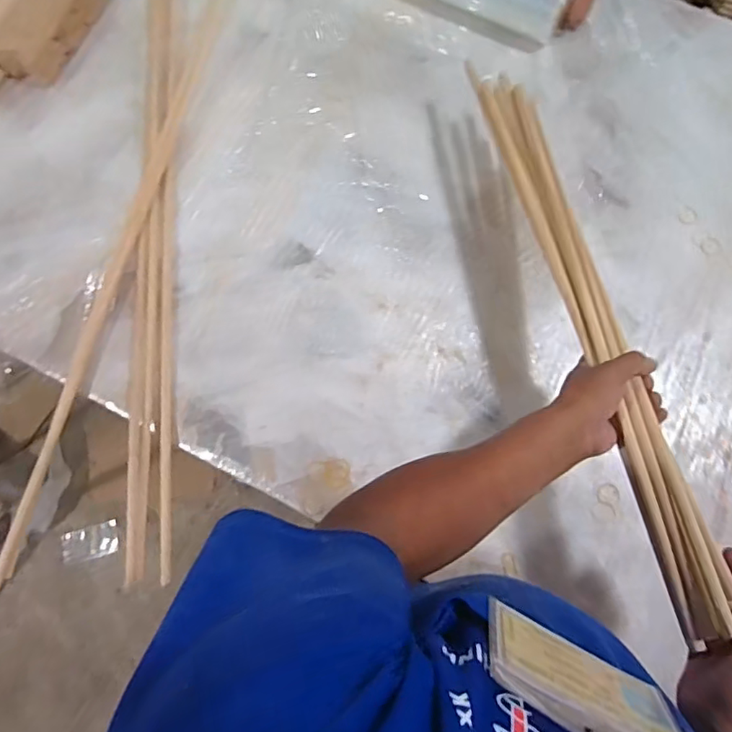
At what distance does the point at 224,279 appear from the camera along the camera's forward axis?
32.37 inches

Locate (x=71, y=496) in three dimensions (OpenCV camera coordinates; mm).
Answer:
(-767, 340, 1563)

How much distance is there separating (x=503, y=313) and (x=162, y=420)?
1.602 feet

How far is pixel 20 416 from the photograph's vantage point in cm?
157.3

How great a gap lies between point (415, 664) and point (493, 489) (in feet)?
0.863

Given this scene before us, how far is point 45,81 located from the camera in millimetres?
902

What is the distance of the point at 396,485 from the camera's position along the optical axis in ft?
1.455

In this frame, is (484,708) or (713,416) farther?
(713,416)

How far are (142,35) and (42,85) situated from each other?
6.82 inches

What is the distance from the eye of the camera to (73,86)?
0.899 meters

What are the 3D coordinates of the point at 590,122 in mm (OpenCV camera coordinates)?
(355, -383, 825)

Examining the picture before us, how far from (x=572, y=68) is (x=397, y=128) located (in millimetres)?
308

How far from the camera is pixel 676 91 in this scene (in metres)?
0.820

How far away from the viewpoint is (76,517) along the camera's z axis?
5.124 ft

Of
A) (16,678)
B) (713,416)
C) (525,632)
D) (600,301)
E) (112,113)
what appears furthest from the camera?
(16,678)

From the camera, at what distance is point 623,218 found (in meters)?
0.779

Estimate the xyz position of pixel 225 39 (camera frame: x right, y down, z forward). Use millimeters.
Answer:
(-222, -531, 898)

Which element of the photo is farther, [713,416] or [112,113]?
[112,113]

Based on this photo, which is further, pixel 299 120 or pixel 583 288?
pixel 299 120

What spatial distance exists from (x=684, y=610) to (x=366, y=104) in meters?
0.787

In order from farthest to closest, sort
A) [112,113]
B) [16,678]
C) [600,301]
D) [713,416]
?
[16,678]
[112,113]
[713,416]
[600,301]

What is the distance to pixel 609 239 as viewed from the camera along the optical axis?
2.546 ft

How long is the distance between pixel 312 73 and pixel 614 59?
1.614 feet
